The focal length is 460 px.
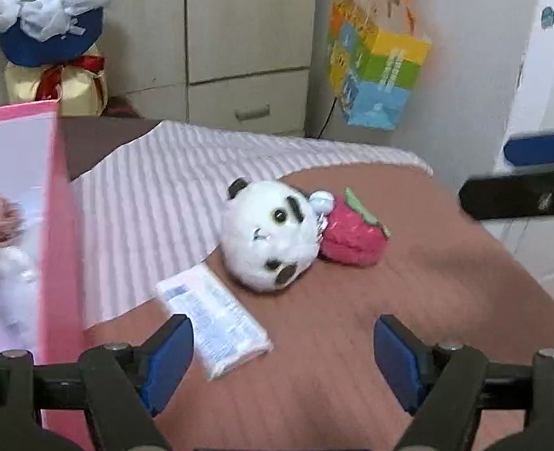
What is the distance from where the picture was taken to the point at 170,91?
3.419 feet

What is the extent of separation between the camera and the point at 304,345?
0.293 meters

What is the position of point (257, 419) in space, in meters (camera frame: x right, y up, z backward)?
(-0.011, -0.109, -0.247)

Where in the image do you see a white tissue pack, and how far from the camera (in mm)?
(216, 317), 280 mm

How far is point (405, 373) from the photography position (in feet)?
0.358

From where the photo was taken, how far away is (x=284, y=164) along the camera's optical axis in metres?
0.469

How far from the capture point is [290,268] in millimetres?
303

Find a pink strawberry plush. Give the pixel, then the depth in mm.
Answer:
[353,236], 339 mm

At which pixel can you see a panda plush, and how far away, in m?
(272, 236), 0.294 m

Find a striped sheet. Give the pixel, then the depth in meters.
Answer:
[164,199], 0.402 meters

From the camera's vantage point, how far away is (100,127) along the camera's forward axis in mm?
542

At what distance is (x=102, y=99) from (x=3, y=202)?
1.959 ft

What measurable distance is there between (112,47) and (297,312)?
833mm

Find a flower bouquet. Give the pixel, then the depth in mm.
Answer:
(46,19), 577 mm

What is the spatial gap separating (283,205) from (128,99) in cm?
82.5

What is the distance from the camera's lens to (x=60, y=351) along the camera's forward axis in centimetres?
17.6

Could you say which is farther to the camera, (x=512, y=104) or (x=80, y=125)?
(x=512, y=104)

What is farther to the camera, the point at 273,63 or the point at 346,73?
the point at 273,63

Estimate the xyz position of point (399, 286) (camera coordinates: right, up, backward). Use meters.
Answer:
(0.094, -0.046, -0.345)

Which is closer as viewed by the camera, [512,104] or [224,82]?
[512,104]

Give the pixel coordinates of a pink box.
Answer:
(61, 230)

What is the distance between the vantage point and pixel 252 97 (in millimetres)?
1159

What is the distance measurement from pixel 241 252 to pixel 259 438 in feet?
0.393
